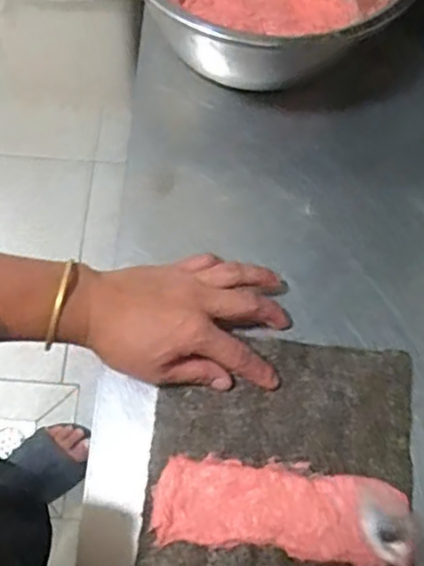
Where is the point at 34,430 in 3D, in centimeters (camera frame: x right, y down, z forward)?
(-35.6, 29.3, 131.9)

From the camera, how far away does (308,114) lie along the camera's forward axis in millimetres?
637

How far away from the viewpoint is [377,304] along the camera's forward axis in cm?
57.2

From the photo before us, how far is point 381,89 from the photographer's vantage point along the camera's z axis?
656 mm

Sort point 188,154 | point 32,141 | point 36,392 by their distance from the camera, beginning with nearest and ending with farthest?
point 188,154, point 36,392, point 32,141

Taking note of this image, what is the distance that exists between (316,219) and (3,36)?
1379 millimetres

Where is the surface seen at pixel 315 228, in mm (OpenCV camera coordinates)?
(94, -50, 589)

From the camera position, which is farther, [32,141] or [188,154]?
[32,141]

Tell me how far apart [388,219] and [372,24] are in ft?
0.570

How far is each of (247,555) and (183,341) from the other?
0.531 ft

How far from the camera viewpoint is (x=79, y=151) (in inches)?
61.41

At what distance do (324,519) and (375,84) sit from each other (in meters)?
0.421

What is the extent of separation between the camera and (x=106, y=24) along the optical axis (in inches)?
65.20

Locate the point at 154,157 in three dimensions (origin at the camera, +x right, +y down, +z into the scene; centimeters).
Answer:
(-5.6, -12.1, 61.6)

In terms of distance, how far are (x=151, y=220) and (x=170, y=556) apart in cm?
27.5

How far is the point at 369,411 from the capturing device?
53.1cm

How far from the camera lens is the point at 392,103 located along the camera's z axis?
2.123 ft

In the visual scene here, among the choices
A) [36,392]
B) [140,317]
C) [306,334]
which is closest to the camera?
[140,317]

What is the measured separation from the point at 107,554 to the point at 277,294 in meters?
0.242

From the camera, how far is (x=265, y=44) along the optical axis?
54.1cm

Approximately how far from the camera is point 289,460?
0.516m

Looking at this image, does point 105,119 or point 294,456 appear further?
point 105,119

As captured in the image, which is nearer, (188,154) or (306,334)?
(306,334)
